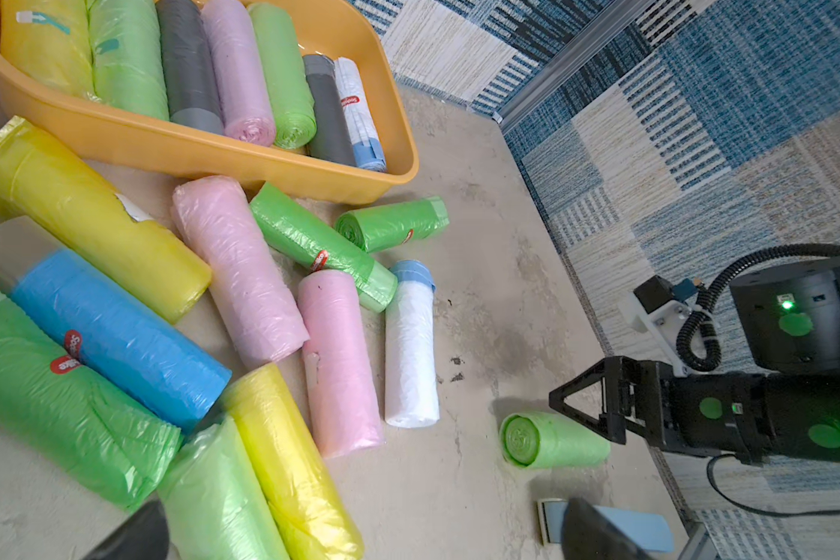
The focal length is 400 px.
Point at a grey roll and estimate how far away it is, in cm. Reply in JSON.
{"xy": [192, 91], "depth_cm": 31.2}
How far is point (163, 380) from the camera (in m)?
0.228
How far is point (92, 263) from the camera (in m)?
0.242
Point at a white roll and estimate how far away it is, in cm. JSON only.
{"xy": [412, 383], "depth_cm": 34.0}
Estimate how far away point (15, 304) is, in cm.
20.8
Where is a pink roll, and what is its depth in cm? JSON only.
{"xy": [216, 224], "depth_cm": 28.6}
